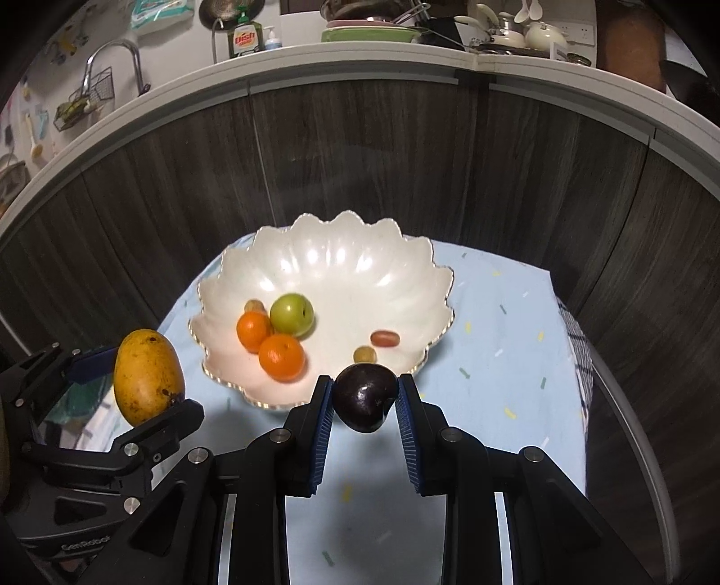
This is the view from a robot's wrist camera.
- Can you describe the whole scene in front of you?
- My gripper is holding a dark, glossy round fruit in front of a white scalloped bowl containing several fruits, on a table with a light blue patterned cloth. Another gripper at the left holds a yellow fruit with dark speckles. Behind the table are dark wood-grain cabinets and a counter with kitchen items on it.
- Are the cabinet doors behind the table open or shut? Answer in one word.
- Shut
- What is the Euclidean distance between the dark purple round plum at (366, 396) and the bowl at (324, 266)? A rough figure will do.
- I get 12 inches.
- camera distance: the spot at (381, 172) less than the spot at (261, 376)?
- No.
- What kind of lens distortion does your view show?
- Strong wide-angle, fisheye-like curving
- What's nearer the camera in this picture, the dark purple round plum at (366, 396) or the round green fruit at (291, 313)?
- The dark purple round plum, it seems.
